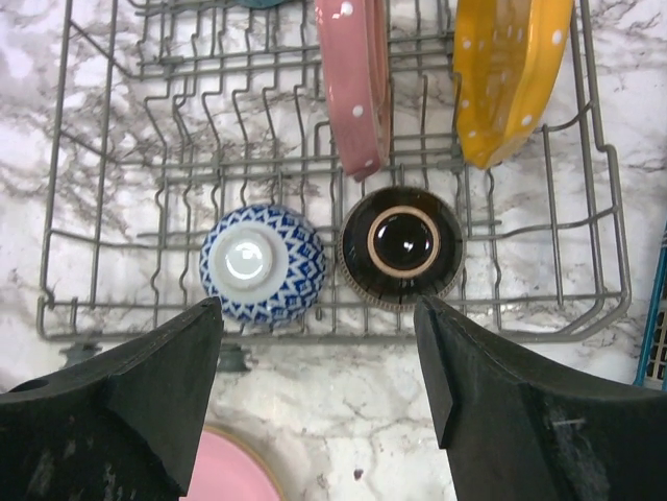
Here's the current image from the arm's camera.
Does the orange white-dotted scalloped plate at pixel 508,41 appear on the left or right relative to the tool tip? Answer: Right, that's it.
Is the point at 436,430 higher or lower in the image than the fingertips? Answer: In the image, the point at 436,430 appears lower than the fingertips.
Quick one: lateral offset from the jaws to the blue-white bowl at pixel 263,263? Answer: 5.2cm to the left or so.
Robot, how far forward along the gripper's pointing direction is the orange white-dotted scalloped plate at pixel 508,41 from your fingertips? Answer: 21.2cm more.
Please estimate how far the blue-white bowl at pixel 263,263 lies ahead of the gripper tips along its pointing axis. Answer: 12.2cm.
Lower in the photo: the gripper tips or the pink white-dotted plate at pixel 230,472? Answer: In the photo, the pink white-dotted plate at pixel 230,472 appears lower than the gripper tips.
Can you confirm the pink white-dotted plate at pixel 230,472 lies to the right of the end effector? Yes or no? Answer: no
